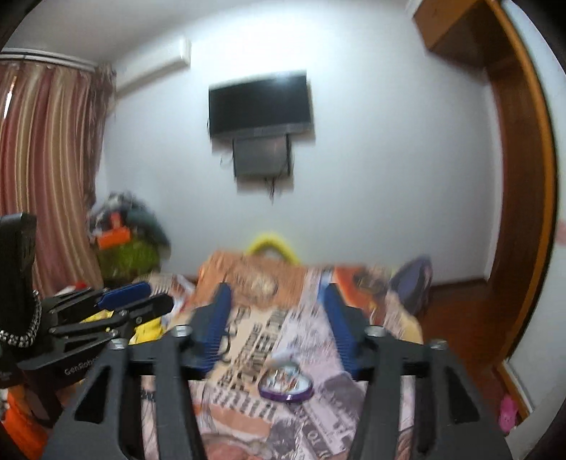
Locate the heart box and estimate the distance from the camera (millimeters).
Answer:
(286, 386), 338 millimeters

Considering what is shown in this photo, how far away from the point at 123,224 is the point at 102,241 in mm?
219

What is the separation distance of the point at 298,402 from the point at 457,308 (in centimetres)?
170.3

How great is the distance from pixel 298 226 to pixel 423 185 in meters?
1.00

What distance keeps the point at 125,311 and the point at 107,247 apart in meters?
1.75

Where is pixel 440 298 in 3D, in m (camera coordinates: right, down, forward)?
(1.338, 0.566, 1.469)

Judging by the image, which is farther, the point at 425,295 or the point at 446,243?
the point at 446,243

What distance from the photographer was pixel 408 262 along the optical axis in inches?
59.09

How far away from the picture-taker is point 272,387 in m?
0.34

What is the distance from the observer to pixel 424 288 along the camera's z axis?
126.7 cm

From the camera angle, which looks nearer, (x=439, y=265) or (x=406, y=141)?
(x=406, y=141)

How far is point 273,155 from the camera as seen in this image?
4.715ft

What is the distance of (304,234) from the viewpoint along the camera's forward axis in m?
1.60

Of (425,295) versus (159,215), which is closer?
(425,295)

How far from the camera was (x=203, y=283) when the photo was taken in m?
0.81

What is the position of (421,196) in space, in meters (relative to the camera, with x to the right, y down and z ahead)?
(1.032, -0.252, 1.413)

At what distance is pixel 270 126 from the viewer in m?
1.39

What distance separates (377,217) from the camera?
1.50m
